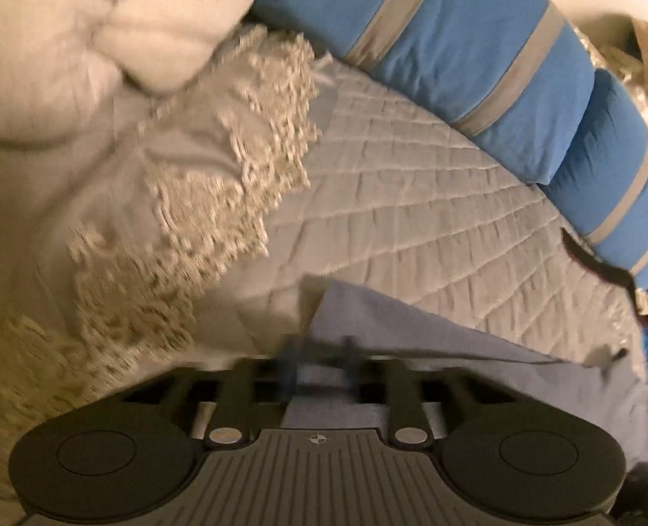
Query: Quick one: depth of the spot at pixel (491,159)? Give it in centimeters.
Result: approximately 46.7 centimeters
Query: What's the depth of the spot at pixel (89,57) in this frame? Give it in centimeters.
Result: approximately 15.4 centimeters
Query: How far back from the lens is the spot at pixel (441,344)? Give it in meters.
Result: approximately 0.213 meters
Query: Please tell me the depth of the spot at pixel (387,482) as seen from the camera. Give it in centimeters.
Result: approximately 4.5 centimeters
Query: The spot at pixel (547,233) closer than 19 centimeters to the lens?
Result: no
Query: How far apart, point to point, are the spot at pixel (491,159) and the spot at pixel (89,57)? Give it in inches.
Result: approximately 22.1 inches
